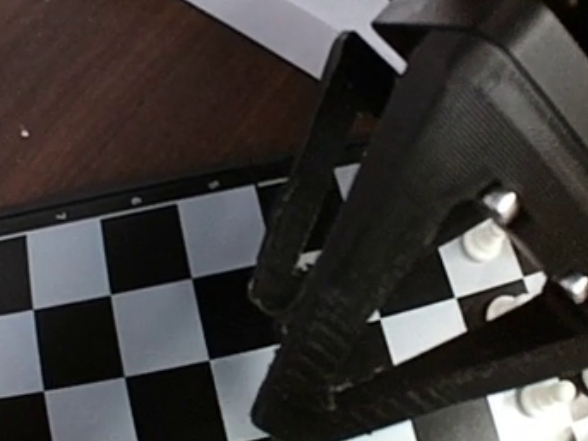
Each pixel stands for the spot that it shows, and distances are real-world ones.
The distance from the spot at pixel (x=196, y=36) to the spot at pixel (x=110, y=0) is 55 mm.
The distance from the camera to the spot at pixel (x=110, y=0) minus the distance to the spot at pixel (x=412, y=433) comes out to 85 mm.
The distance from the spot at pixel (x=412, y=433) to the spot at pixel (x=90, y=170) is 173 mm.
The spot at pixel (x=357, y=290) appears at a camera distance of 90 mm.
Checking the spot at pixel (x=90, y=170) against the spot at pixel (x=564, y=393), the one with less depth is the spot at pixel (x=564, y=393).
Between the spot at pixel (x=196, y=36) and the spot at pixel (x=326, y=271), the one that lies farther from the camera is the spot at pixel (x=196, y=36).
Straight-line distance, the spot at pixel (x=564, y=393) to the spot at pixel (x=326, y=271): 153 mm.
